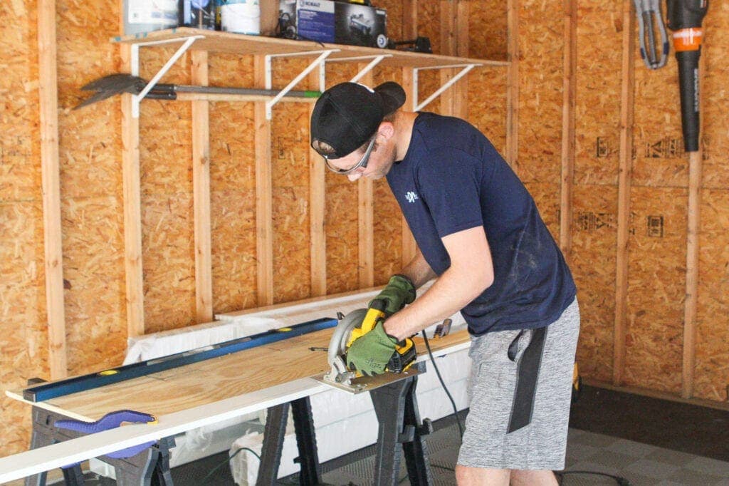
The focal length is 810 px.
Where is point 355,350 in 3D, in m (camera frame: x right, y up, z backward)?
(-0.02, -0.28, -2.11)

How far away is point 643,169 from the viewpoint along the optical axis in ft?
15.1

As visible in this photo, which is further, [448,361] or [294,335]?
[448,361]

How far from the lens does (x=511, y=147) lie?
16.8 feet

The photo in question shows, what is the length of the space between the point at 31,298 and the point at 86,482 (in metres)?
0.82

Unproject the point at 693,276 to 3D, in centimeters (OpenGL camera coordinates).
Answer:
(180, -18, -445)

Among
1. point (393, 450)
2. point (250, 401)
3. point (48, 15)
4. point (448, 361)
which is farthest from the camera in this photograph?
point (448, 361)

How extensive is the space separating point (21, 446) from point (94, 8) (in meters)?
1.88

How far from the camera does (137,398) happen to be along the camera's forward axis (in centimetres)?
208

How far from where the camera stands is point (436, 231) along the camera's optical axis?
210 centimetres

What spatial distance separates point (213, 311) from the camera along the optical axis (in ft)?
13.3

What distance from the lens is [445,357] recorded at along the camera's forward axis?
13.8 ft

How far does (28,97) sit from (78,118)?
22 centimetres

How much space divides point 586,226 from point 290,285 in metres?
1.83

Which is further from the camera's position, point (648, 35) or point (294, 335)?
point (648, 35)

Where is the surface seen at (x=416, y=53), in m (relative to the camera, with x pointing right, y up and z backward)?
(0.27, 0.99, -4.27)

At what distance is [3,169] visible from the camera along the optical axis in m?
3.27

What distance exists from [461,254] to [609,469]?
2.13 meters

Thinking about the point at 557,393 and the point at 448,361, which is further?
the point at 448,361

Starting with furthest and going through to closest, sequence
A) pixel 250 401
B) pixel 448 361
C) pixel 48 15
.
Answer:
pixel 448 361 → pixel 48 15 → pixel 250 401

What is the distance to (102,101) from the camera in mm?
3535

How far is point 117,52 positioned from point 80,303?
1110 mm

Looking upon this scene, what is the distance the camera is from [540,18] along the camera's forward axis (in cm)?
491
